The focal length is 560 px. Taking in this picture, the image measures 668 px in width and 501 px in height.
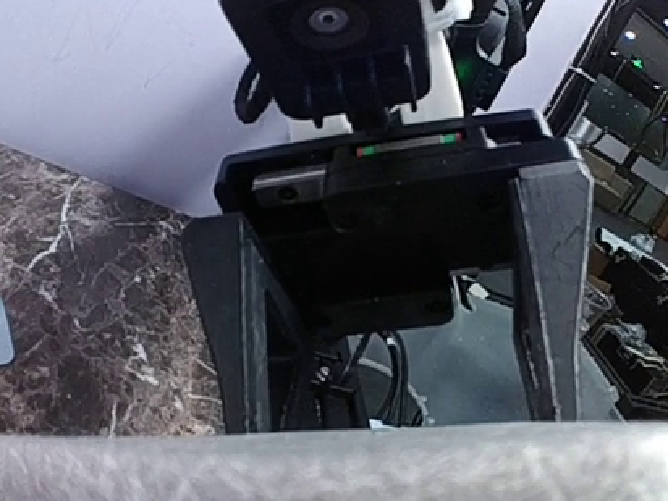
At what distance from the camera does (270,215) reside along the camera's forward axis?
0.552 ft

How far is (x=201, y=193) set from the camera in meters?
0.700

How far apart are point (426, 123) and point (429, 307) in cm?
6.1

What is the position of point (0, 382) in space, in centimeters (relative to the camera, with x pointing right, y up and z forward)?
(-22.2, -8.7, 31.8)

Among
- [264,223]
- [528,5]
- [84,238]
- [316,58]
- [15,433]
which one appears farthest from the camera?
[84,238]

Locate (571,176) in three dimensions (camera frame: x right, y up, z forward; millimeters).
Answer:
(61, 19, 132)

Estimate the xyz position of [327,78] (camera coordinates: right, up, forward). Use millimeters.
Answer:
(-2, 37, 115)

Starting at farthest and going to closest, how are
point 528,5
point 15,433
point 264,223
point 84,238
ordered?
point 84,238 → point 528,5 → point 15,433 → point 264,223

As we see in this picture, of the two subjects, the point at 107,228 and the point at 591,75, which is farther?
the point at 591,75

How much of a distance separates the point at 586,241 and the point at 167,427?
1.052ft

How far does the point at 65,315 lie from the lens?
40.2cm

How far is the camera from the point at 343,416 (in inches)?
18.16

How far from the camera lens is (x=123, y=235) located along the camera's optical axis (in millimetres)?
535

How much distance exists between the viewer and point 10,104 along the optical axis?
61.5 centimetres

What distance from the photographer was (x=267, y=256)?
0.167 m

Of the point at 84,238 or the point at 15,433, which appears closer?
the point at 15,433

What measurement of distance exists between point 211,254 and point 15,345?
291mm

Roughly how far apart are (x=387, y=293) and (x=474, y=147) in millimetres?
58

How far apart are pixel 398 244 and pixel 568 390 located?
0.223ft

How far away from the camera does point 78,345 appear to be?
0.384m

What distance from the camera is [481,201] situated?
0.147m

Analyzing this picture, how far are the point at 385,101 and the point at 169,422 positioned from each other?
0.314m
